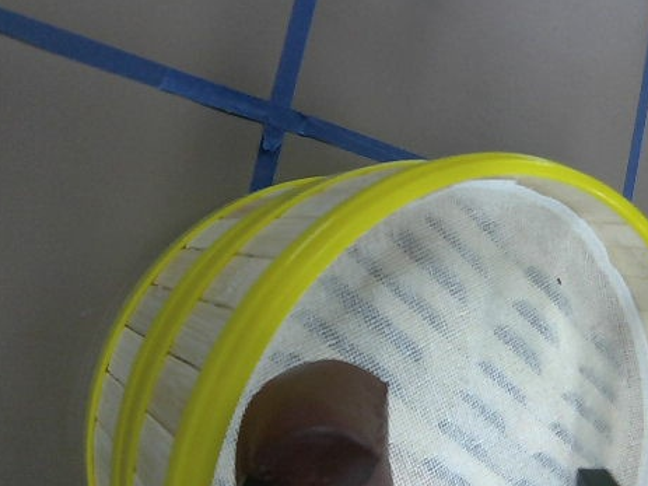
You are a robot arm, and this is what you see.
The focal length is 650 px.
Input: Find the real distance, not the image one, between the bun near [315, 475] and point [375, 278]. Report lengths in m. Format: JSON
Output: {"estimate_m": 0.089}
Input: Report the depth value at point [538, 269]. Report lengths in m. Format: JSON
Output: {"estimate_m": 0.250}
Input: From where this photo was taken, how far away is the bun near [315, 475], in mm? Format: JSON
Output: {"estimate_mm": 139}
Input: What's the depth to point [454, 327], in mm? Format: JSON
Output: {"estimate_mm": 234}
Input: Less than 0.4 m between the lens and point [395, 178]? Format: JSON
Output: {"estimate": true}
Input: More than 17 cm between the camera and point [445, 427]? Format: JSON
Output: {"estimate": true}
